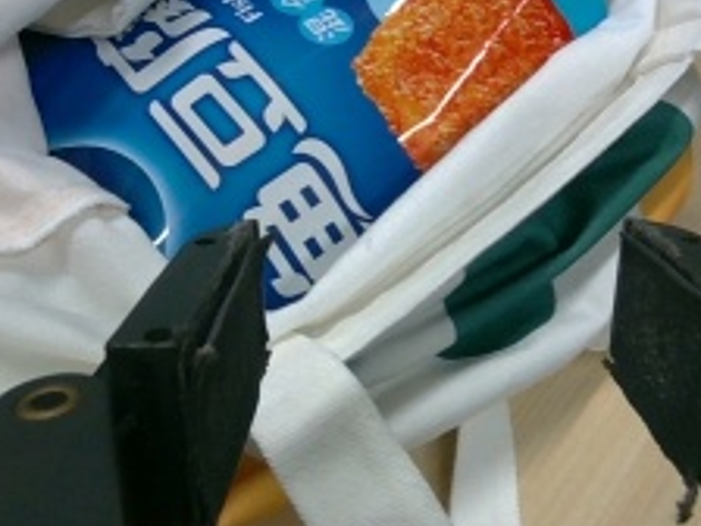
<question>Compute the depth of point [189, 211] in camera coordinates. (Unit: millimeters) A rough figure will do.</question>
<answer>193</answer>
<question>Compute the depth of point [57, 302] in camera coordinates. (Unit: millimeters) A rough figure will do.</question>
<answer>175</answer>
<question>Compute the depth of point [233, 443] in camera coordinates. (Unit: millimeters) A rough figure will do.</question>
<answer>85</answer>
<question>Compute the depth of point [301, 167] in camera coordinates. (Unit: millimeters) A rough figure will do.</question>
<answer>200</answer>
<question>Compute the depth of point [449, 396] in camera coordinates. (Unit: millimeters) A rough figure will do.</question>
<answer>184</answer>
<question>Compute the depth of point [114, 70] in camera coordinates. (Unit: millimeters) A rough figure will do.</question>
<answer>212</answer>
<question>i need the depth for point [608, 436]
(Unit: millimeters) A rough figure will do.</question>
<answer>234</answer>
